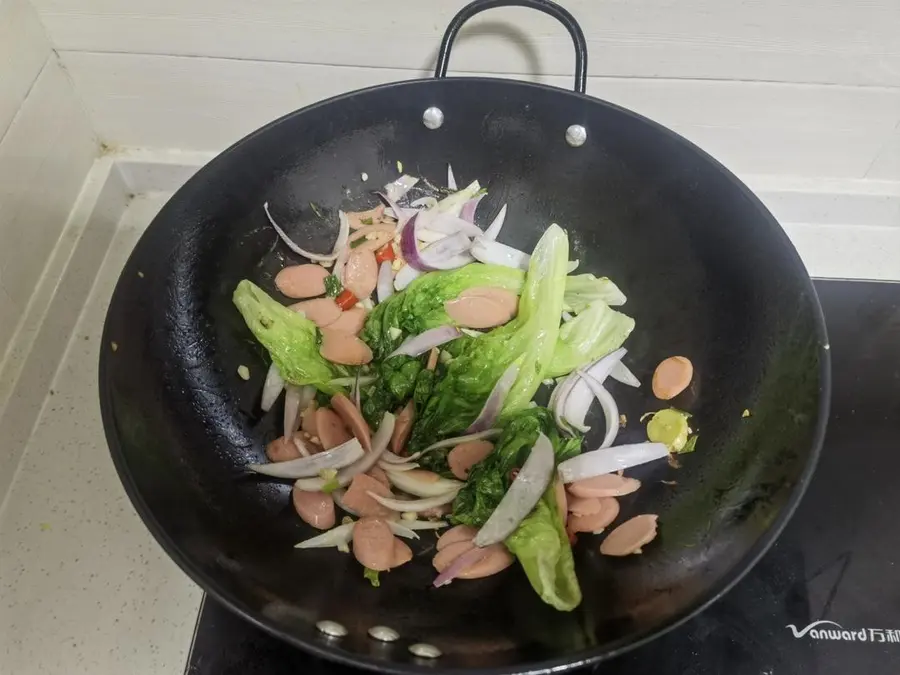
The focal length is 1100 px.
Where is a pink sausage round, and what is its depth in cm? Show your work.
Pixel: (604, 486)
Edges: (568, 488), (640, 484)
Size in pixels = √((640 - 568)² + (488 - 484)²) = 72 px
True size ≈ 3.3 cm
Distance = focal length · true size / size in pixels = 1100 · 3.3 / 72 = 50.4 cm
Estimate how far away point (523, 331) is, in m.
0.540
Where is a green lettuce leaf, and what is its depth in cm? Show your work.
Pixel: (501, 351)
Edges: (413, 451), (567, 237)
Size in pixels = √((567 - 413)² + (451 - 237)²) = 264 px
True size ≈ 12.9 cm
Distance = focal length · true size / size in pixels = 1100 · 12.9 / 264 = 53.8 cm
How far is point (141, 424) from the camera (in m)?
0.466
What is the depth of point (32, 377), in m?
0.555
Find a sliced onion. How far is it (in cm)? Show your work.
Pixel: (313, 462)
Edges: (251, 470), (364, 451)
Size in pixels = √((364 - 251)² + (470 - 451)²) = 115 px
True size ≈ 5.3 cm
Distance = focal length · true size / size in pixels = 1100 · 5.3 / 115 = 50.7 cm
